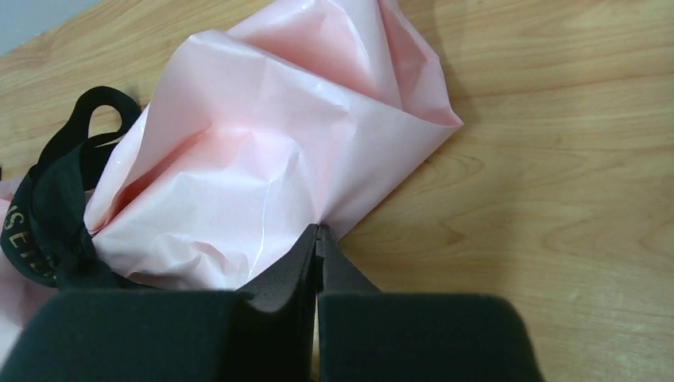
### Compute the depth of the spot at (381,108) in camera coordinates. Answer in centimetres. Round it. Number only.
12

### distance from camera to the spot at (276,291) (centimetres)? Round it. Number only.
8

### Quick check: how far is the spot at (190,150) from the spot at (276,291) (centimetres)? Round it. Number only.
11

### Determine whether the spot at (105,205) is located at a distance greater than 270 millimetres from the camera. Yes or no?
no

